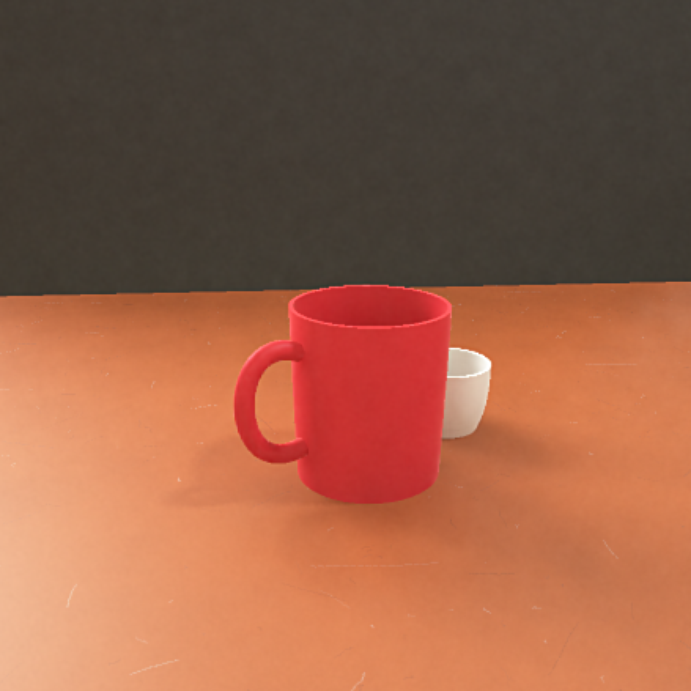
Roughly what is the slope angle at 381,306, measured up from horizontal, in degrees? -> 89
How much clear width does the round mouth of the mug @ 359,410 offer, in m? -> 0.080
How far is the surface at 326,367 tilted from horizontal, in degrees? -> 88
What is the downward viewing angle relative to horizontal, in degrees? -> 18
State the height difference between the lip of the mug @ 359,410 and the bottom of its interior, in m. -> 0.089
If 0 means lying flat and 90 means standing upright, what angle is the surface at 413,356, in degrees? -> 89
